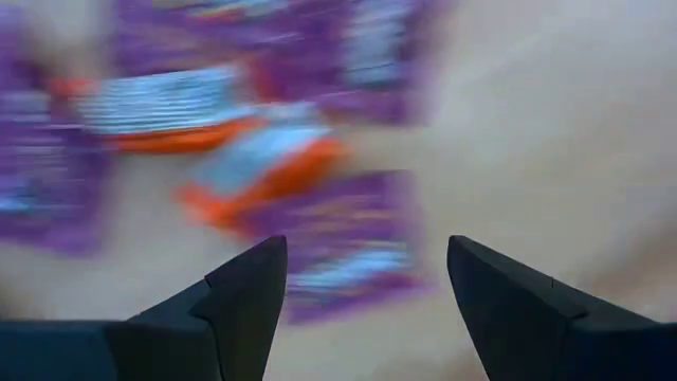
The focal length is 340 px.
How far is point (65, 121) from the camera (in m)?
0.16
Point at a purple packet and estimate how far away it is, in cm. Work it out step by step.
Pixel: (345, 243)
Edges: (321, 186), (357, 305)
Span in pixels = √((357 − 321)² + (305 − 186)²) = 124 px
Physical span ≈ 7.2 cm
Depth = focal length × physical span / span in pixels = 340 × 7.2 / 124 = 19.7 cm
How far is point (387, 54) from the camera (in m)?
0.17
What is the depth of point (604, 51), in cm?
19.0
